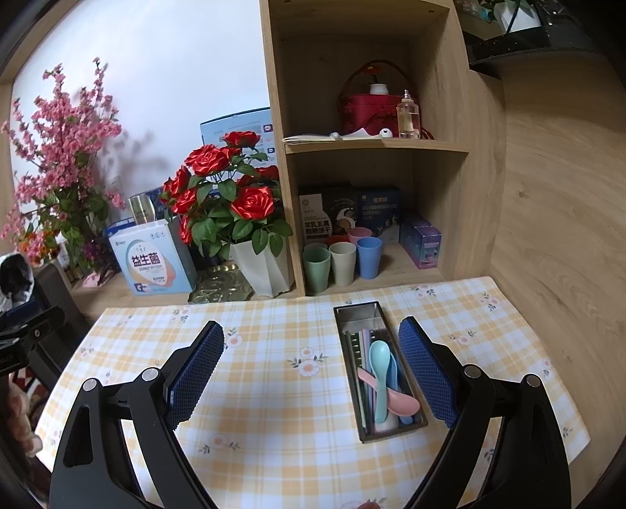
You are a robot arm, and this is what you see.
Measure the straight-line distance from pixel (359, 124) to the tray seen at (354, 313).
~19.6 inches.
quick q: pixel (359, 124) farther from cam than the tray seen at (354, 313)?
Yep.
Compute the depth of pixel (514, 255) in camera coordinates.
~17.3 inches.
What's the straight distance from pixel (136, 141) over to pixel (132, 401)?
~41.8 inches.
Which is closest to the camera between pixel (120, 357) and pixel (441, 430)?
Pixel (441, 430).
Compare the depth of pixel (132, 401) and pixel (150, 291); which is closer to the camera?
Pixel (132, 401).
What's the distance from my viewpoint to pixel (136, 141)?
~28.0 inches.
